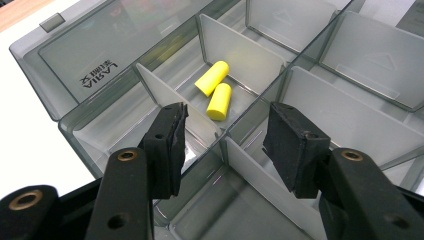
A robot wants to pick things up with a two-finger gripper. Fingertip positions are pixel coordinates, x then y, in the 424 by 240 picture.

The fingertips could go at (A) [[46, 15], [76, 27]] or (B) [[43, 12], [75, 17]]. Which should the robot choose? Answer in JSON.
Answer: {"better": "A", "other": "slips"}

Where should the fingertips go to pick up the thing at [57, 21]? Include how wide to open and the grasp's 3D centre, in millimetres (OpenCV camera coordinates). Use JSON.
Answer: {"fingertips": [[31, 43], [77, 9]], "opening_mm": 53, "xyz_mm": [-148, -89, 204]}

